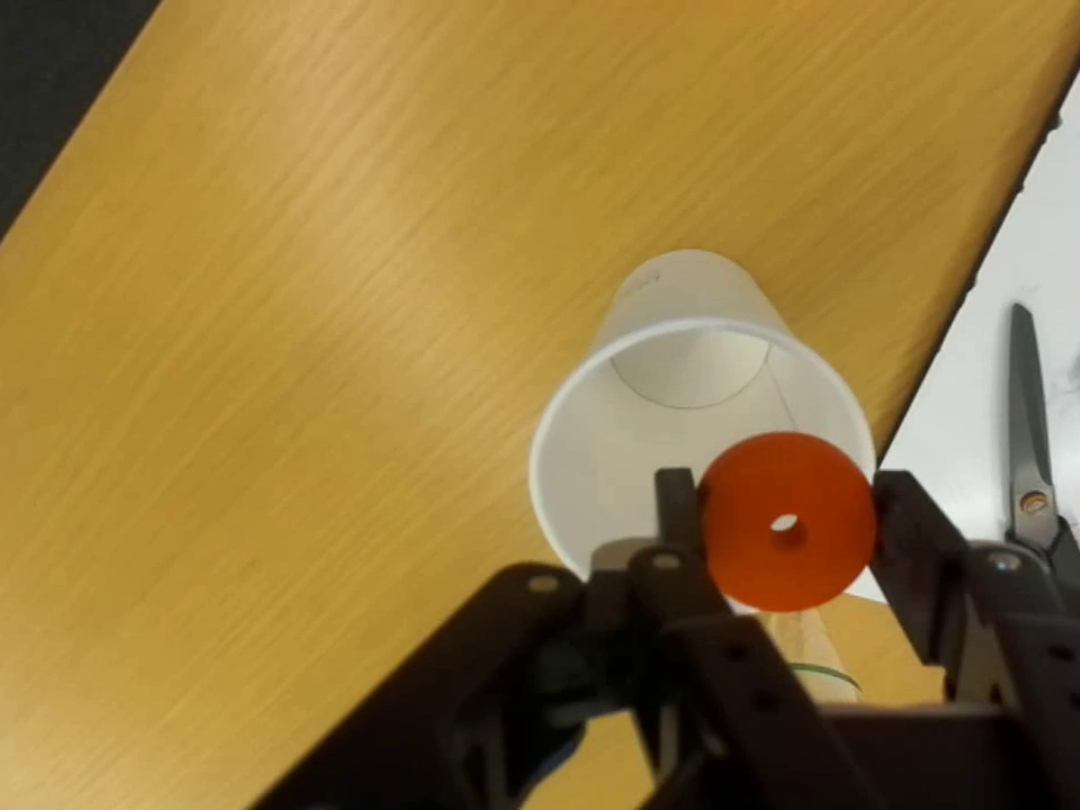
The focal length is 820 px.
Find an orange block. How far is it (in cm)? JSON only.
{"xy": [781, 480], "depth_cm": 16.5}
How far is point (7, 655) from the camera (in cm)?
39.0
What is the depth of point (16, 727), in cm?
41.2
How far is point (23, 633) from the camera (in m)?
0.384
